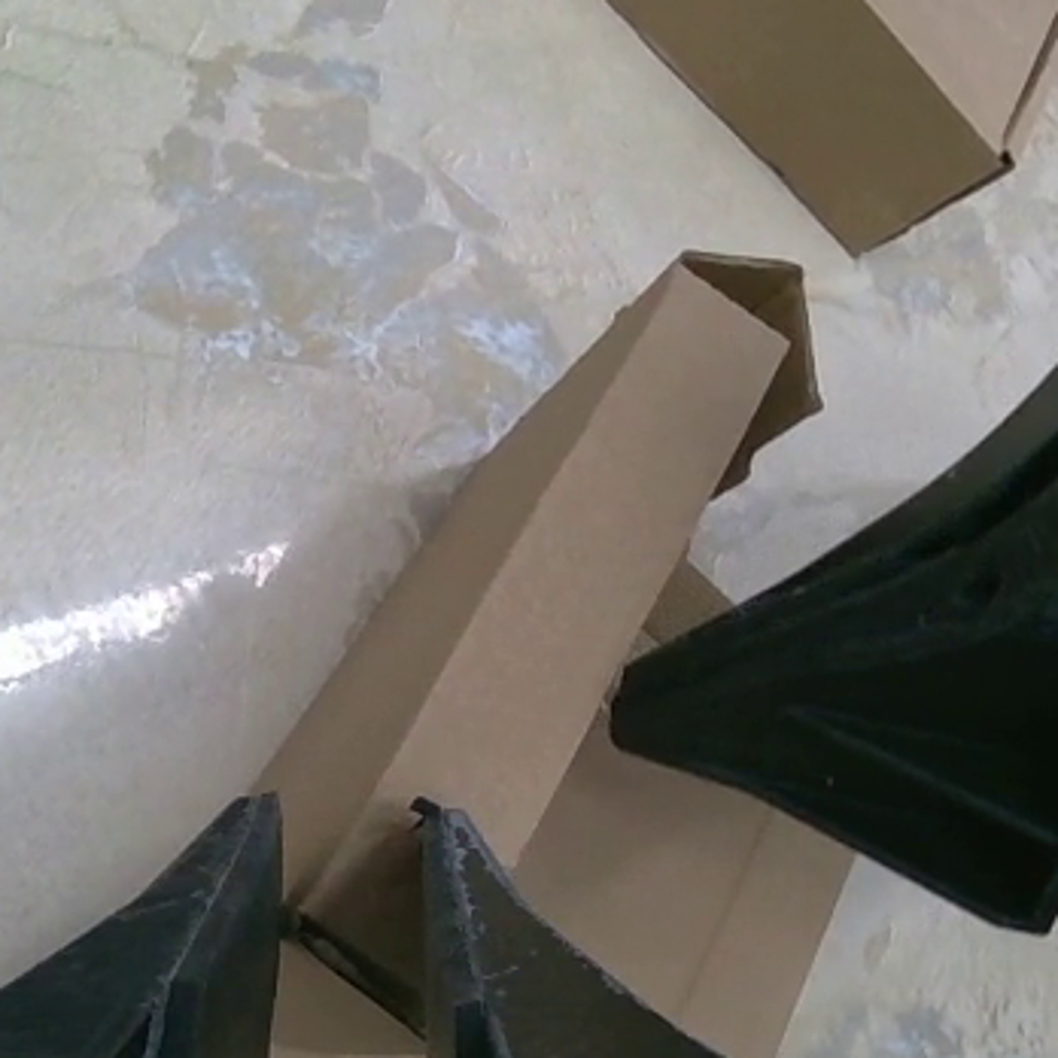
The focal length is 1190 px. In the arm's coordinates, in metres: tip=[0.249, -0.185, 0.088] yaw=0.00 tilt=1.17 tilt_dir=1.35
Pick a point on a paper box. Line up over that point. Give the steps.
Paper box: at (466, 697)
Spot straight below the gripper: (349, 828)
Error right in the picture: about 0.016 m
Error up in the picture: about 0.017 m
Picture right, in the arm's axes = (cos(yaw), sin(yaw)) = (cos(0.00), sin(0.00)) = (1.000, 0.000)
Picture up, in the arm's axes = (-sin(yaw), cos(yaw)) = (0.000, 1.000)
Move = error right * picture right + error up * picture up = 0.016 * (1.000, 0.000) + 0.017 * (0.000, 1.000) = (0.016, 0.017) m
Goal = tip + move = (0.249, -0.185) + (0.016, 0.017) = (0.265, -0.168) m
Length of the move = sqrt(0.016^2 + 0.017^2) = 0.023 m
Lined up before moving (within 0.02 m)? 0.023 >= 0.02, so no
